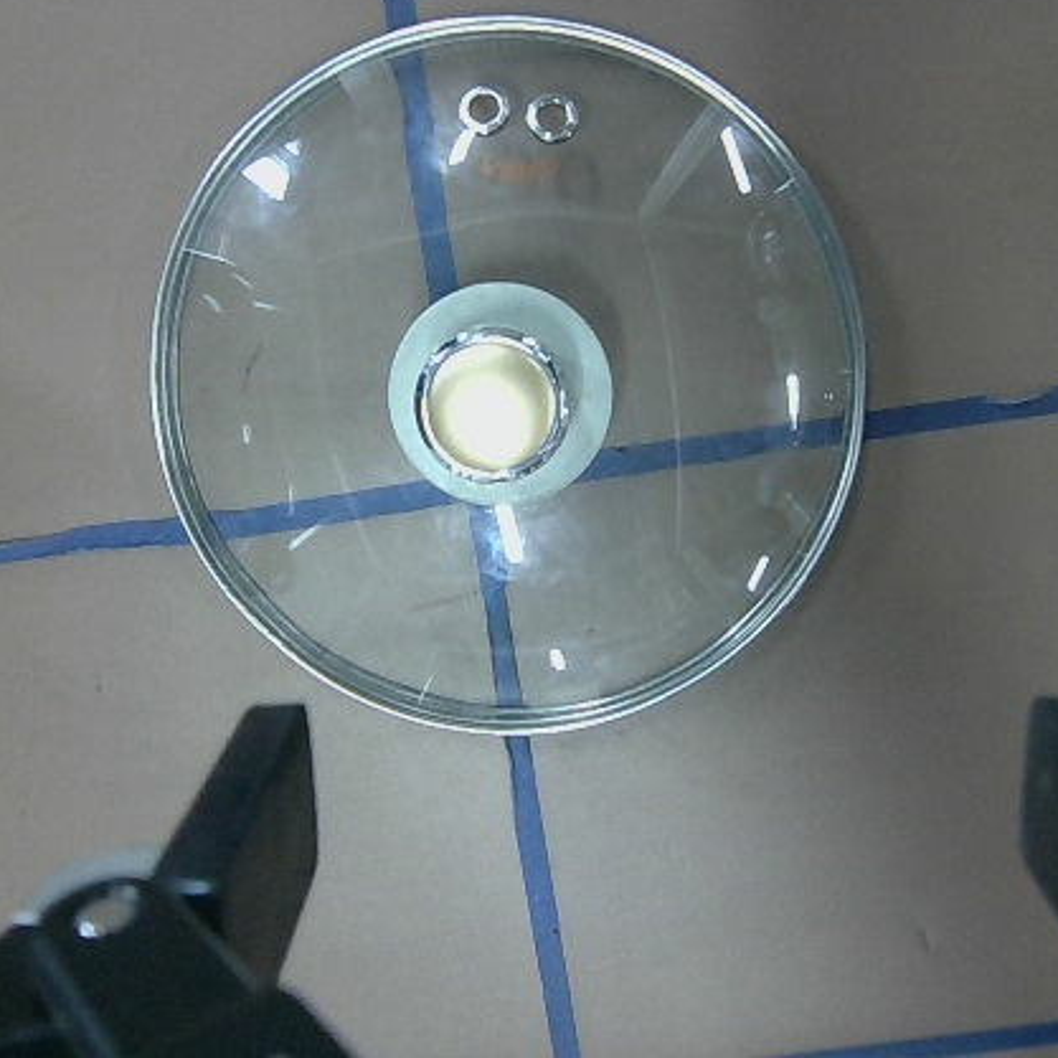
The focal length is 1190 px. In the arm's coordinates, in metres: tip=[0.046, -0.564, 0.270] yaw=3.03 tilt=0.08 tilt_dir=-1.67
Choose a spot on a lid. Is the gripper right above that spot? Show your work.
Lid: at (513, 346)
Spot straight below the gripper: (633, 467)
Offset right in the image ≈ -0.035 m
Offset up in the image ≈ 0.044 m
Image right, in the arm's axes = (cos(yaw), sin(yaw)) = (cos(3.03), sin(3.03)) = (-0.994, 0.111)
Image up, in the arm's axes = (-sin(yaw), cos(yaw)) = (-0.111, -0.994)
Move = offset right × image right + offset up × image up = -0.035 × (-0.994, 0.111) + 0.044 × (-0.111, -0.994) = (0.030, -0.048) m
Goal = tip + move = (0.046, -0.564) + (0.030, -0.048) = (0.076, -0.612) m
Distance to move = √(0.030² + (-0.048)²) = 0.057 m
Lined up (within 0.02 m)? 0.057 ≥ 0.02, so no
